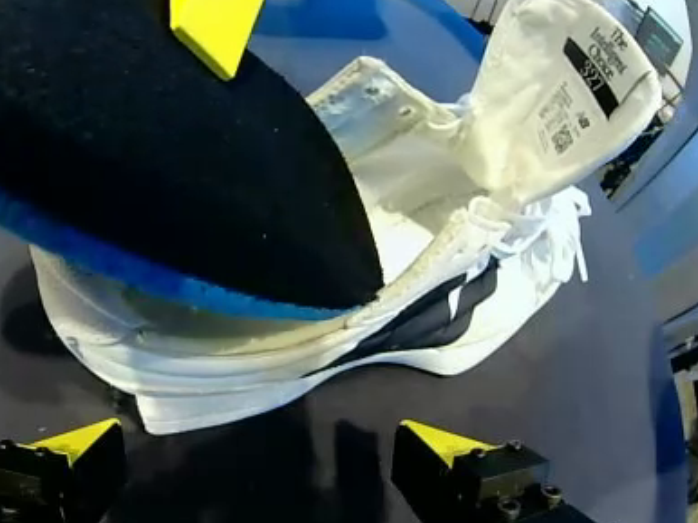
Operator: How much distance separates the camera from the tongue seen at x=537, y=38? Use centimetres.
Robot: 11.2 centimetres.
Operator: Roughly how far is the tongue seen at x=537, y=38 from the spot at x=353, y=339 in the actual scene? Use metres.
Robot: 0.127 metres.
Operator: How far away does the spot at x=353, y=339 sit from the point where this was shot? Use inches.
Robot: 4.5 inches.
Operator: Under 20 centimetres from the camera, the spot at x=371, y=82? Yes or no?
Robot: Yes.
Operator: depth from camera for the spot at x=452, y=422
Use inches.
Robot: 7.5 inches.
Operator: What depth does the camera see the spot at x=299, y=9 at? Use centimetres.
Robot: 36.6 centimetres.
